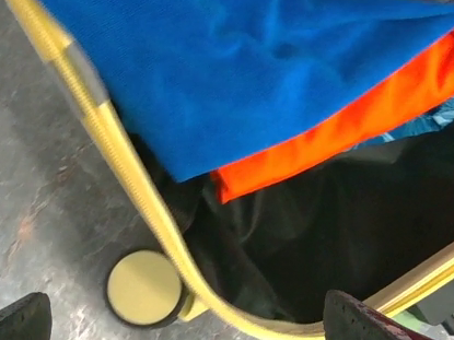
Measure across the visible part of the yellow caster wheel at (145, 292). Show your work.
True size ≈ 4.7 cm
Endpoints: (123, 257), (162, 320)
Size in pixels = √((162 − 123)² + (320 − 257)²) = 74 px
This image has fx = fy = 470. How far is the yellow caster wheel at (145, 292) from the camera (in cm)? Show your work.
Distance = focal length × true size / size in pixels = 470 × 4.7 / 74 = 29.9 cm
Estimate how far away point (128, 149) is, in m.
0.232
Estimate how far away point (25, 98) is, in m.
0.330
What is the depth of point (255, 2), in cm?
26.1
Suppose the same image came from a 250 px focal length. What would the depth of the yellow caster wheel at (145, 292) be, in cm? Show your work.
Distance = focal length × true size / size in pixels = 250 × 4.7 / 74 = 15.9 cm
